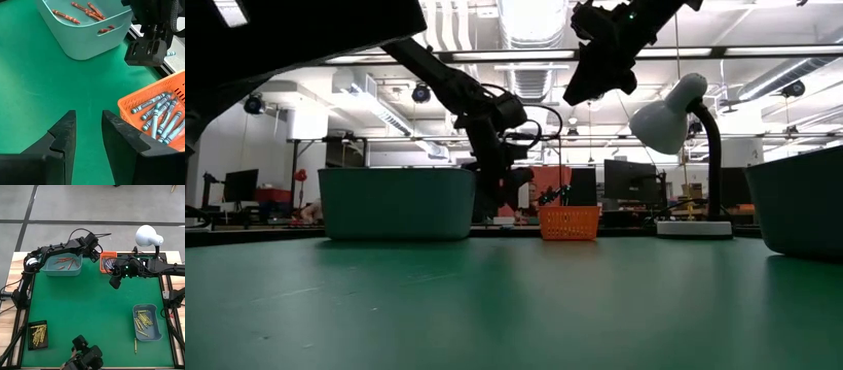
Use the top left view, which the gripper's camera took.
Relative to where the hand is now, is the basket at (175, 113) left or right? Tell me briefly. Answer: The answer is right.
camera to the basket at (175, 113) distance pls
[m] Roughly is fine. Tell me briefly. Answer: Close to 0.32 meters.
